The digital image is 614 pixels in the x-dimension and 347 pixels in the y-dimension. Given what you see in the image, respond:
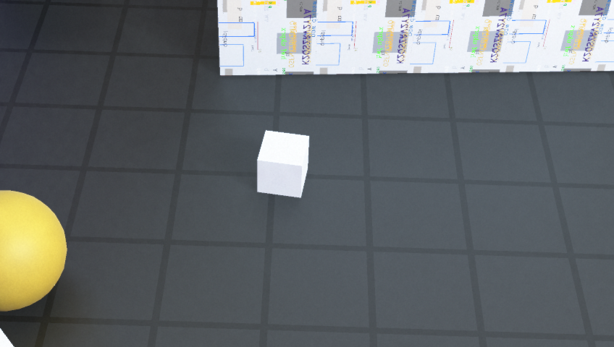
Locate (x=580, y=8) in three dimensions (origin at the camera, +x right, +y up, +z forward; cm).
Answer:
(16.3, 9.9, 59.5)

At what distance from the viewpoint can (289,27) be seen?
592 mm

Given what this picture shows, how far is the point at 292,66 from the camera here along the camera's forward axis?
0.612m

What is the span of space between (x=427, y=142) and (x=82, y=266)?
20.7 cm

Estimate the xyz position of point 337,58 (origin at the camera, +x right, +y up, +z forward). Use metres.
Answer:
(0.019, 0.071, 0.610)

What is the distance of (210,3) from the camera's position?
670 mm

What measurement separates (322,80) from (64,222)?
0.606ft

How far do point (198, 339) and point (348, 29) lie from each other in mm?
220

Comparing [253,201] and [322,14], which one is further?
[322,14]

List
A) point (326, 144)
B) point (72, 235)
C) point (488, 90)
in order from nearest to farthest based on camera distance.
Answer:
point (72, 235) < point (326, 144) < point (488, 90)

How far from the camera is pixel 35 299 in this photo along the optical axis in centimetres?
46.4

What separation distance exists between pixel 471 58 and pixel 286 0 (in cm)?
12.4

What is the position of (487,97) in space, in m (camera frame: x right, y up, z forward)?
(0.110, 0.046, 0.608)

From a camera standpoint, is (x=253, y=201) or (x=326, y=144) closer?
(x=253, y=201)

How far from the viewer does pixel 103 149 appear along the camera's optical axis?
0.564 m

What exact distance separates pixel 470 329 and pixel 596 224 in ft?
0.343

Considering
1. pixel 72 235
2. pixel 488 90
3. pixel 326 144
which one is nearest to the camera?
pixel 72 235

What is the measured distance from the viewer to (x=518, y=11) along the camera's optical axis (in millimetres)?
594

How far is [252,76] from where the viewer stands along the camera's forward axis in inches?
24.22

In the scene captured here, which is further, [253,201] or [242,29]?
[242,29]

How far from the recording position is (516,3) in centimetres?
59.0

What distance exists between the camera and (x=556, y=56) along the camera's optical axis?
61.9 cm

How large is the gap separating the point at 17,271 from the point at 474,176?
253mm
